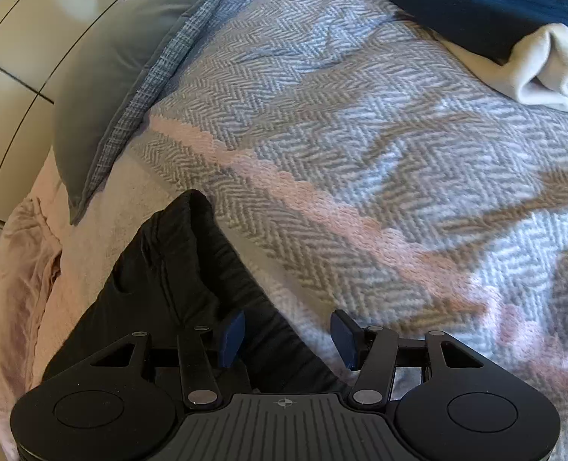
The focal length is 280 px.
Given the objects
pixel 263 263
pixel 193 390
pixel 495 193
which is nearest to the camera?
pixel 193 390

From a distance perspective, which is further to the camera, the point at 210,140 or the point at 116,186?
the point at 116,186

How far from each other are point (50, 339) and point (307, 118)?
490mm

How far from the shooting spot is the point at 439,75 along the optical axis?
6.36 inches

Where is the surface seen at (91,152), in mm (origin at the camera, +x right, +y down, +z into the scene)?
(-272, -117, 319)

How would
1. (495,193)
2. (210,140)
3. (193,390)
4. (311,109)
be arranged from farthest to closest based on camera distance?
1. (210,140)
2. (311,109)
3. (495,193)
4. (193,390)

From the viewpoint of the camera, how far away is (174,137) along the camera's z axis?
0.274 m

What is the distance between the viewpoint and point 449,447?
34mm

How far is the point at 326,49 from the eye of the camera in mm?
228

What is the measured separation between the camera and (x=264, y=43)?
261 mm

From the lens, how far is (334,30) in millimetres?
227

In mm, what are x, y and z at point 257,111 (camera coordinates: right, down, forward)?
(-23, -105, 230)

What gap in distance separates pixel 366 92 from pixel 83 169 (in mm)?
377

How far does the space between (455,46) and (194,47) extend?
0.331m

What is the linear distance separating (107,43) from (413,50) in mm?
396

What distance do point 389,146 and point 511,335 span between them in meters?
0.133

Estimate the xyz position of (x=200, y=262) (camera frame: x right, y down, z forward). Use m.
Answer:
(-0.056, 0.021, 0.181)

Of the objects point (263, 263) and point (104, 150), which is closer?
point (263, 263)

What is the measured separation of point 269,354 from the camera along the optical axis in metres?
0.135

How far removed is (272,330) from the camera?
0.480ft

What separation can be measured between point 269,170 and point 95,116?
30.1cm

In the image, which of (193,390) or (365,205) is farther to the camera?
(365,205)

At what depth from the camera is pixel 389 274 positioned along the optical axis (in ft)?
0.463
